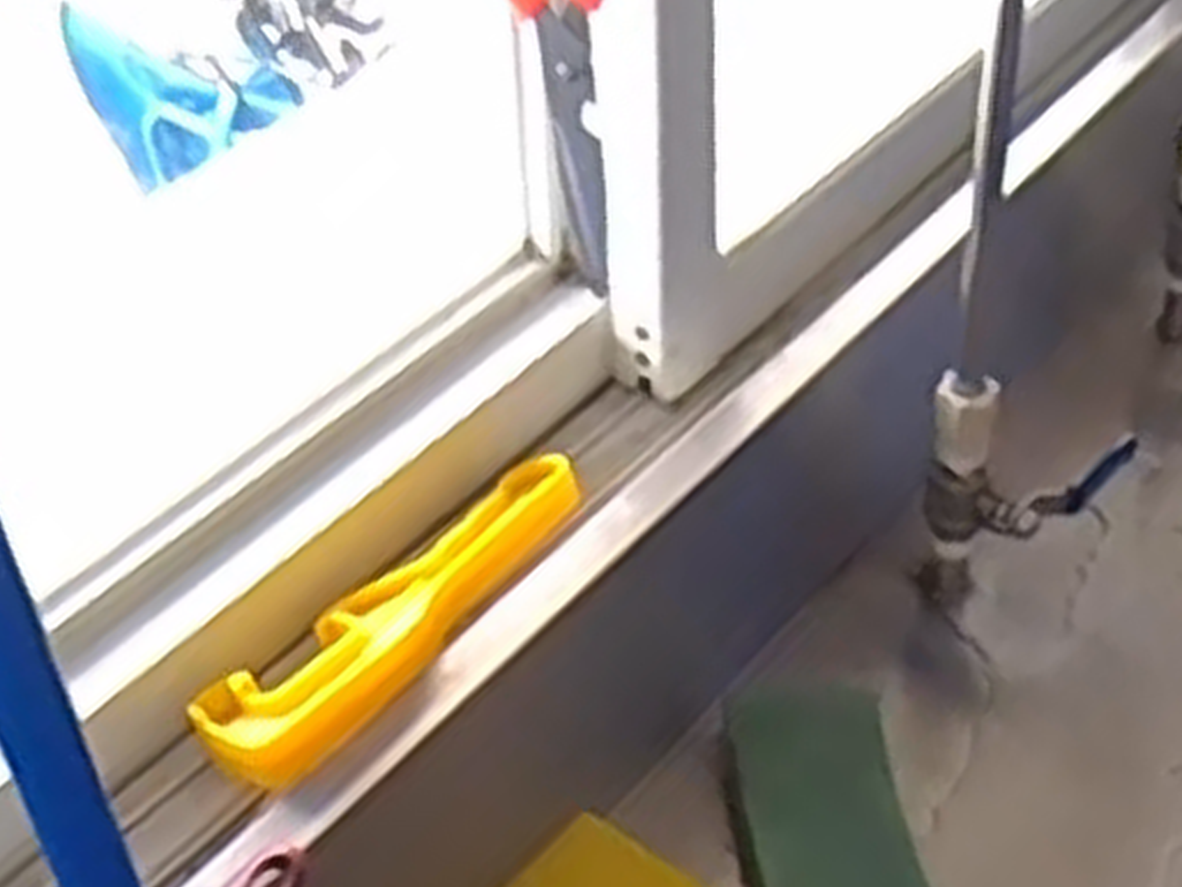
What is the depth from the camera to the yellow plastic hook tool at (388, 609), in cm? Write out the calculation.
Edge pixels: (214, 765), (582, 498)
Real size across the view ≈ 18.1 cm
Apparent size = √((582 - 214)² + (765 - 498)²) = 455 px
Focal length ≈ 1740 px
Depth = focal length · real size / apparent size = 1740 · 18.1 / 455 = 69.2 cm
